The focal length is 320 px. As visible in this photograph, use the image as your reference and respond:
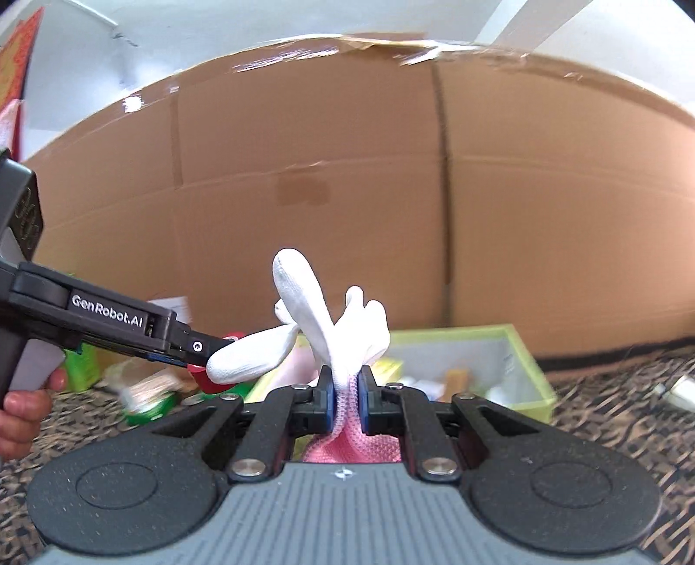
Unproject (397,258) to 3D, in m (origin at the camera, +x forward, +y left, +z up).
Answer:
(0.393, -0.061, 0.030)

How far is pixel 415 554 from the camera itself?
3.3 cm

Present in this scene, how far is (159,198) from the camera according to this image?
38.4 cm

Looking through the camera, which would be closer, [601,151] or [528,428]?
[528,428]

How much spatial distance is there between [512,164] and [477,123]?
6.6 centimetres

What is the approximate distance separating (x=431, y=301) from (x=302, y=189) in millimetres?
214

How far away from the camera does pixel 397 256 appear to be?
0.39m

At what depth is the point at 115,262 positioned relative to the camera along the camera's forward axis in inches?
16.31

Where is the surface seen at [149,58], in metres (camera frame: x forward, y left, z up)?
(1.127, 1.008, 1.170)

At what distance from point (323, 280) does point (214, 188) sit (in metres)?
0.18

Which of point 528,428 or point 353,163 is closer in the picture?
point 528,428

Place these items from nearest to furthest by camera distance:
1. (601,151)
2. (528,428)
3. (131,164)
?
(528,428)
(601,151)
(131,164)

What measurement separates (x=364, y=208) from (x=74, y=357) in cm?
55.7

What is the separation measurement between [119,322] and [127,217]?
1.287 feet

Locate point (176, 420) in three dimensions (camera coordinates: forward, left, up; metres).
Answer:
(0.071, 0.045, -0.036)

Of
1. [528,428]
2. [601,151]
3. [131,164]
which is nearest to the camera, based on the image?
[528,428]

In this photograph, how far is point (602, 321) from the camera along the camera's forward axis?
0.38m

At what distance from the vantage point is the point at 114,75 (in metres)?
1.17

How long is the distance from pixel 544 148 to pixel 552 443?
408 millimetres

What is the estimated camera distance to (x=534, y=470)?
47mm

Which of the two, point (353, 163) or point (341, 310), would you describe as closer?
point (353, 163)

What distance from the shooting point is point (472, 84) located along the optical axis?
327mm

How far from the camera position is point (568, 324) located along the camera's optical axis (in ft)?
1.27
